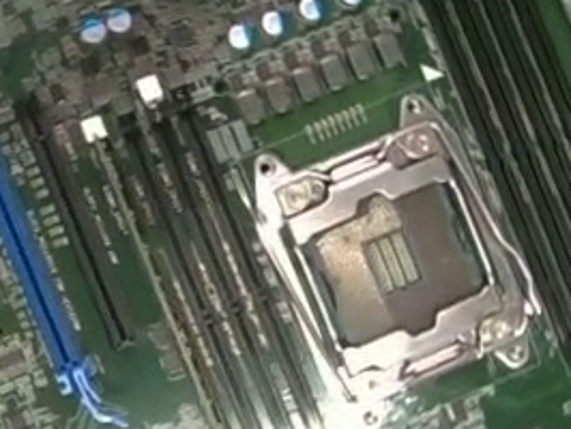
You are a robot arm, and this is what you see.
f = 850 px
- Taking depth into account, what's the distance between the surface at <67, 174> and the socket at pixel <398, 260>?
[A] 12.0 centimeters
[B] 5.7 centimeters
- A
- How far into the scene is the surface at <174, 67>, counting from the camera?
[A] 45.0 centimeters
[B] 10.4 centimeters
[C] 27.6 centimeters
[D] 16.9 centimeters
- C
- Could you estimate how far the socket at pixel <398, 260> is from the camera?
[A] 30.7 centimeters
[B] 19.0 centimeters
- A
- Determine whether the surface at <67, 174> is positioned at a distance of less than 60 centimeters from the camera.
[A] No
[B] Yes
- B
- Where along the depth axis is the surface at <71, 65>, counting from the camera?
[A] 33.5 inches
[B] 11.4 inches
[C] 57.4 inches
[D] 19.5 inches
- B
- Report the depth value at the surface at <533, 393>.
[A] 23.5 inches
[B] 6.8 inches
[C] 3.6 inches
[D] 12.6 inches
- D
